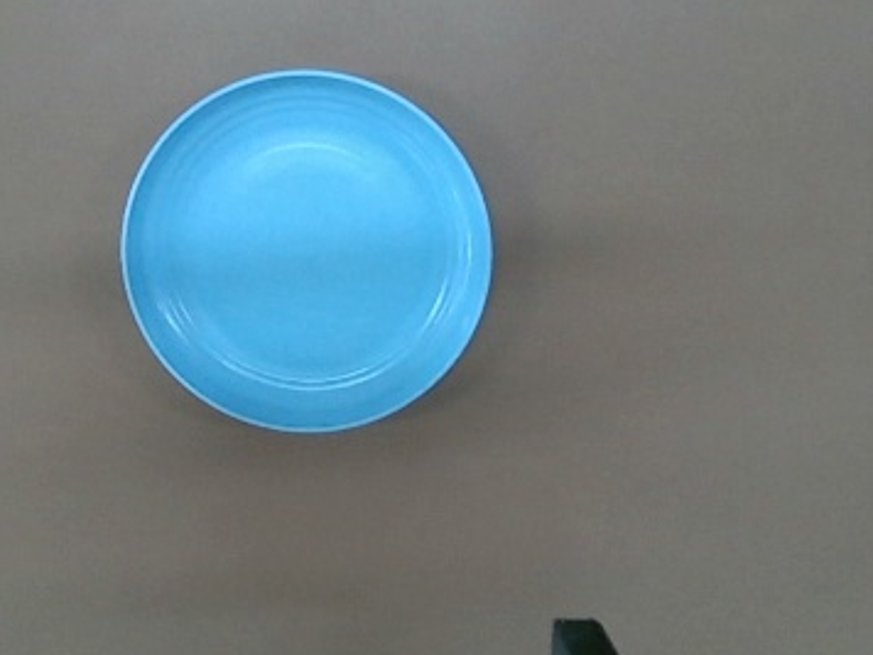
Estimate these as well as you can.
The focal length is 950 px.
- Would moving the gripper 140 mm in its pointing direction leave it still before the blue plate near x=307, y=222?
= yep
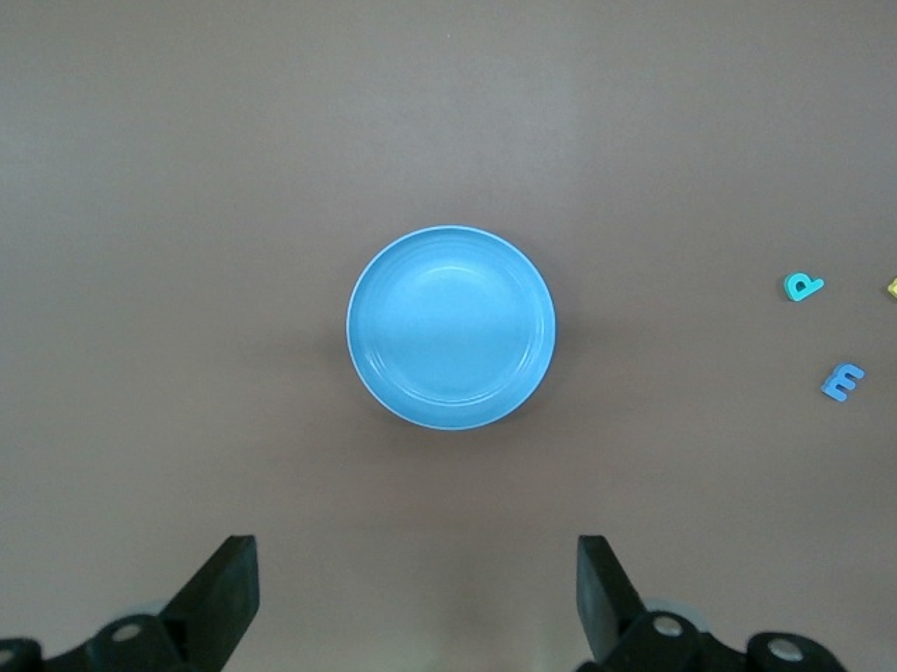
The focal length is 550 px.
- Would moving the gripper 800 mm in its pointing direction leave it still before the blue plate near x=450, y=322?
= nope
